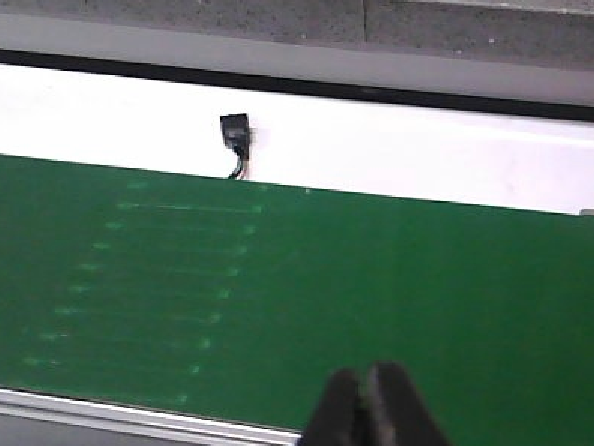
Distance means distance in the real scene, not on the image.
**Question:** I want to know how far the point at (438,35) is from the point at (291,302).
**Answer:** approx. 0.251 m

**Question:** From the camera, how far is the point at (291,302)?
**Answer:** approx. 0.355 m

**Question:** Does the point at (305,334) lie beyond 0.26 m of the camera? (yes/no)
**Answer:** yes

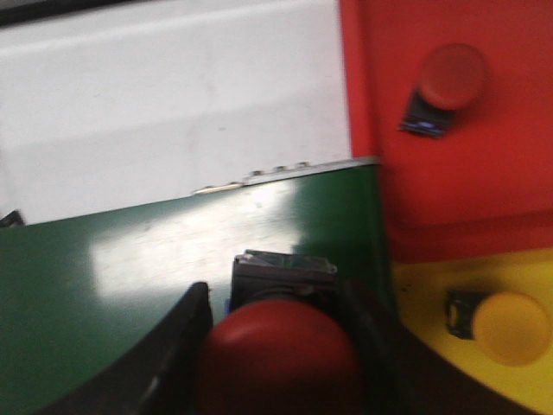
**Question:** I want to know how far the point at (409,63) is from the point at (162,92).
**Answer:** approx. 0.191 m

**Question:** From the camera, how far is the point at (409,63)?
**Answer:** approx. 0.319 m

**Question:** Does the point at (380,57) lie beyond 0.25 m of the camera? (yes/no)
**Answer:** yes

